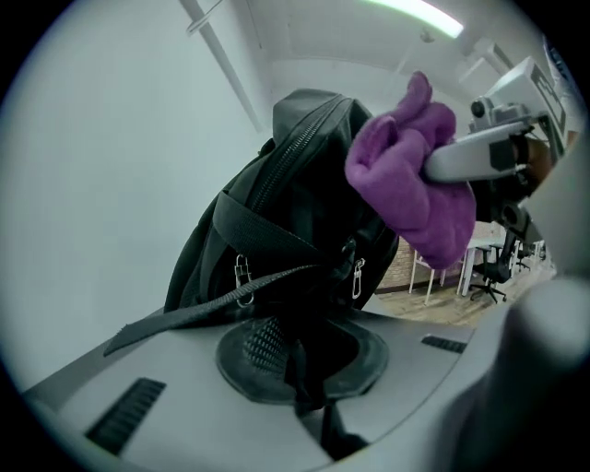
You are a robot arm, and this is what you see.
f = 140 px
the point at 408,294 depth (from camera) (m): 1.602
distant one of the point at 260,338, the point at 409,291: point at 409,291
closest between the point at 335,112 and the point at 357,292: point at 335,112
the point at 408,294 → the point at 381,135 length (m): 2.442
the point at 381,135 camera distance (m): 0.062
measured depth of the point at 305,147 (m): 0.073
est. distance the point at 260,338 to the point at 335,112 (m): 0.148
